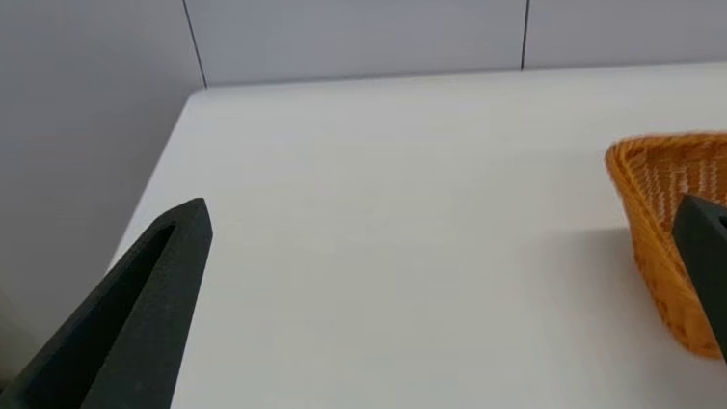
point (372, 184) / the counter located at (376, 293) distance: 149 millimeters
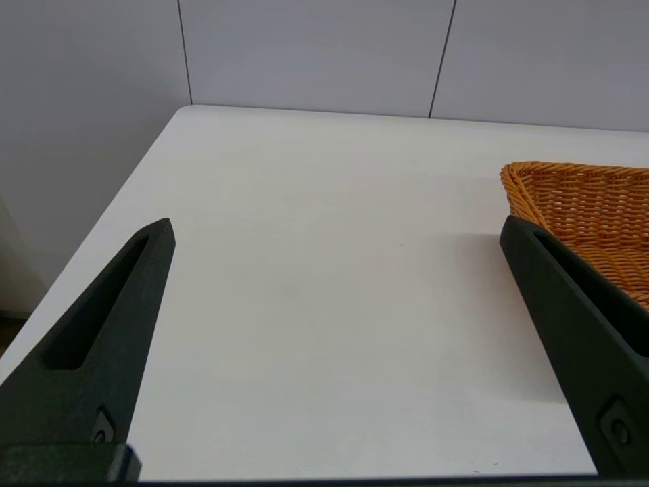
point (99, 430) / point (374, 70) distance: 711 millimeters
